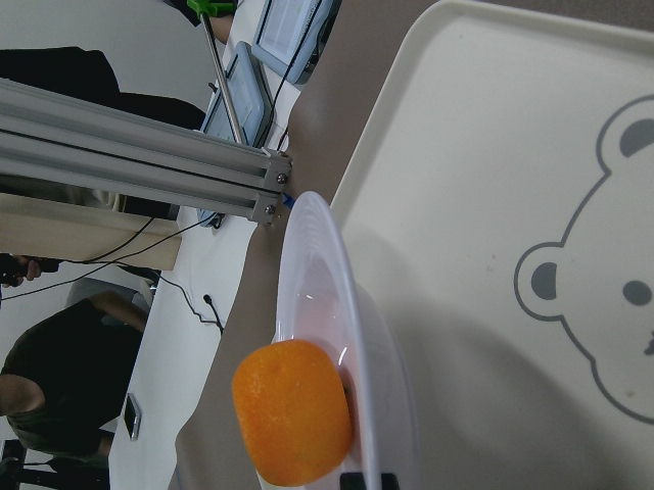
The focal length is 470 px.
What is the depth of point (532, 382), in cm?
21.3
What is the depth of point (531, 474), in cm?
20.7
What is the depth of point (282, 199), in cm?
45.1
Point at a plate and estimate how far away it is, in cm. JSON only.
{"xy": [325, 310], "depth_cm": 25.2}
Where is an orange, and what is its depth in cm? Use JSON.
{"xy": [287, 387], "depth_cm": 19.4}
